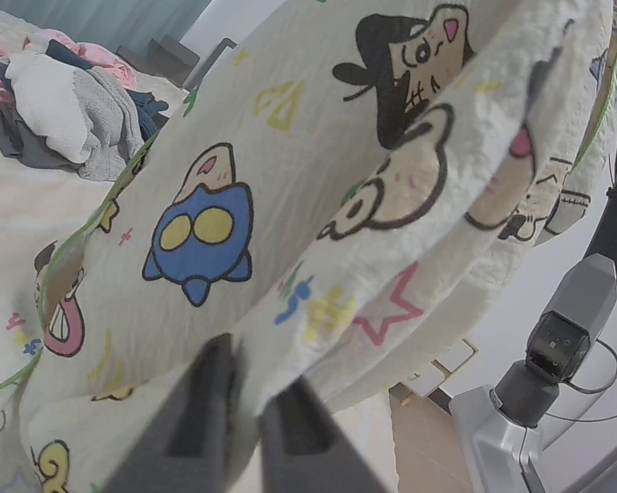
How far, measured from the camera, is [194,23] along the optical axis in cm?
147.6

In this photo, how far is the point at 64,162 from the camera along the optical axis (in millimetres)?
273

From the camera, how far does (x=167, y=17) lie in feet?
4.285

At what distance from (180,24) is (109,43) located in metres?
0.530

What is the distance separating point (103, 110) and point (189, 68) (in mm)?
1543

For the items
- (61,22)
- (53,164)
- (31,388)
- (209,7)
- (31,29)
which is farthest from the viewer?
(209,7)

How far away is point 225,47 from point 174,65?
34.1cm

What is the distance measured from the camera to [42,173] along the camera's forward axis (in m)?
0.246

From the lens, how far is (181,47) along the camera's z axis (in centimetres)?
146.7

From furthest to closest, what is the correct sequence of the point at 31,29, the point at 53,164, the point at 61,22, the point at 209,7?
1. the point at 209,7
2. the point at 61,22
3. the point at 31,29
4. the point at 53,164

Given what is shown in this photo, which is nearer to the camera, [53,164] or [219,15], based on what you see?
[53,164]

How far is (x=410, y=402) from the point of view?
4.960ft

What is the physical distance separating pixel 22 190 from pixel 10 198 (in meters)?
0.025

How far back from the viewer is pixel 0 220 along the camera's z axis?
16.9cm

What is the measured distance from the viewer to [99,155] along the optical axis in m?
0.318

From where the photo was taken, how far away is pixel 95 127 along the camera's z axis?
0.296 meters

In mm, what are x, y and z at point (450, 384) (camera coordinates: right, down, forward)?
(868, 846, 1758)

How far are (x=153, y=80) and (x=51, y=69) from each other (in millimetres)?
1154

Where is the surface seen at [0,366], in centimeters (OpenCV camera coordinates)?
(-17.2, 8.4, 11.6)

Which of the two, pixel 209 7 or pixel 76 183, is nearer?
pixel 76 183

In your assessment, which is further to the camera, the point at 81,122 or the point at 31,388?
the point at 81,122

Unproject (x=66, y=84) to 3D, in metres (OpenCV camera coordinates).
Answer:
(-0.282, -0.183, 0.242)
